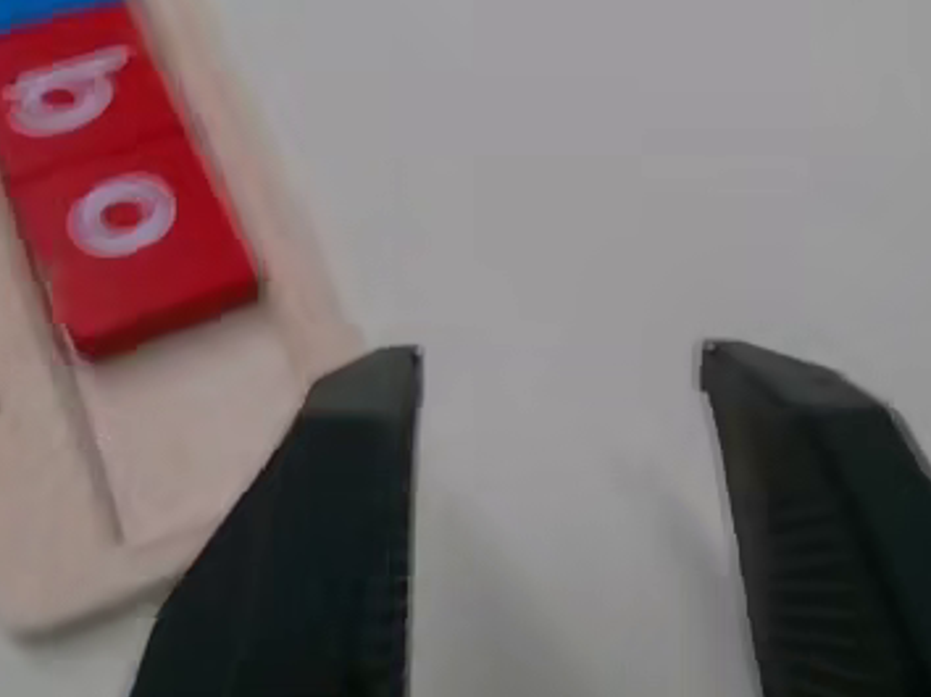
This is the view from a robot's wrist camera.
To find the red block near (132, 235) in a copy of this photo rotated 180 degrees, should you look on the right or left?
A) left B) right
B
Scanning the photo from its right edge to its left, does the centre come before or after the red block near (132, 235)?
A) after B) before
B
